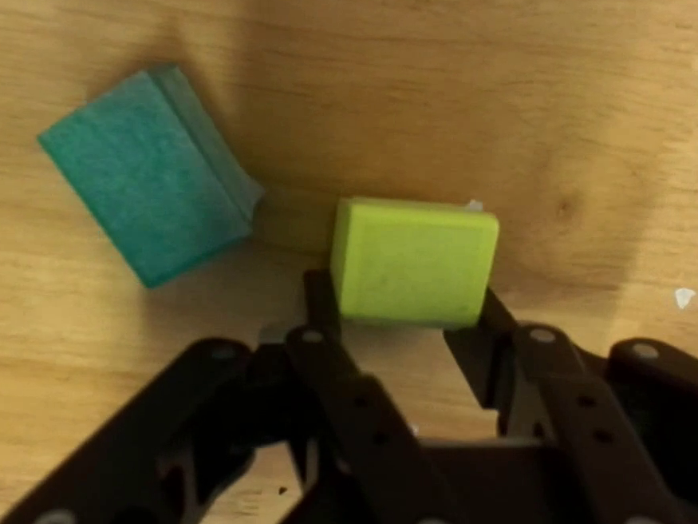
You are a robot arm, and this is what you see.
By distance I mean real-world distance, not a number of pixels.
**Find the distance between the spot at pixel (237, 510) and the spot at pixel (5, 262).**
4.4 in

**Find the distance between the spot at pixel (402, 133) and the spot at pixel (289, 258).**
1.8 in

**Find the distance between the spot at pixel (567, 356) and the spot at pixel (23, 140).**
5.7 in

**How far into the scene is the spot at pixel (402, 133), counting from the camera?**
6.3 in

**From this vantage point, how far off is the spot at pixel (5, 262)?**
6.3 in

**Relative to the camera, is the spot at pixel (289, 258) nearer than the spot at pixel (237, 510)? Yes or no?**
yes

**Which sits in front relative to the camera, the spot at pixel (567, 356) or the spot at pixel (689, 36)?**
the spot at pixel (567, 356)

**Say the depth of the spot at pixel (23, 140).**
5.9 in

